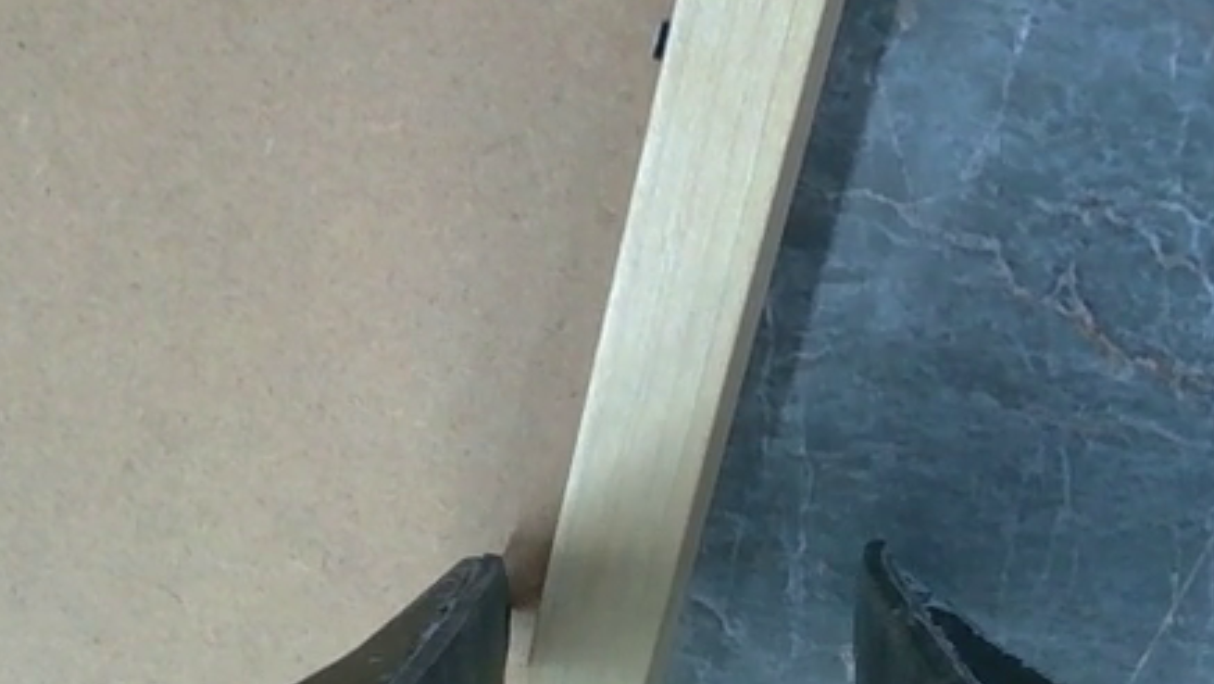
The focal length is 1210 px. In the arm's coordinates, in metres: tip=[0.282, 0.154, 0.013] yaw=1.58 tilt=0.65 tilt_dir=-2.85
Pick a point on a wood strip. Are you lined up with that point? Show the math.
Wood strip: pixel (637, 468)
Going straight down, the gripper lands at: (681, 581)
Error right in the image ≈ -0.004 m
Error up in the image ≈ 0.015 m
Image right, in the arm's axes = (cos(yaw), sin(yaw)) = (cos(1.58), sin(1.58)) = (-0.009, 1.000)
Image up, in the arm's axes = (-sin(yaw), cos(yaw)) = (-1.000, -0.009)
Move = error right · image right + error up · image up = -0.004 · (-0.009, 1.000) + 0.015 · (-1.000, -0.009) = (-0.015, -0.004) m
New position = tip + move = (0.282, 0.154) + (-0.015, -0.004) = (0.267, 0.150) m
Distance to move = √((-0.015)² + (-0.004)²) = 0.016 m
Lined up (within 0.02 m)? 0.016 < 0.02, so yes
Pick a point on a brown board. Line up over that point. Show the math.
Brown board: pixel (90, 95)
Going straight down, the gripper lands at: (681, 581)
Error right in the image ≈ -0.075 m
Error up in the image ≈ 0.059 m
Image right, in the arm's axes = (cos(yaw), sin(yaw)) = (cos(1.58), sin(1.58)) = (-0.009, 1.000)
Image up, in the arm's axes = (-sin(yaw), cos(yaw)) = (-1.000, -0.009)
Move = error right · image right + error up · image up = -0.075 · (-0.009, 1.000) + 0.059 · (-1.000, -0.009) = (-0.058, -0.076) m
New position = tip + move = (0.282, 0.154) + (-0.058, -0.076) = (0.224, 0.078) m
Distance to move = √((-0.058)² + (-0.076)²) = 0.096 m
Lined up before the move (within 0.02 m)? 0.096 ≥ 0.02, so no
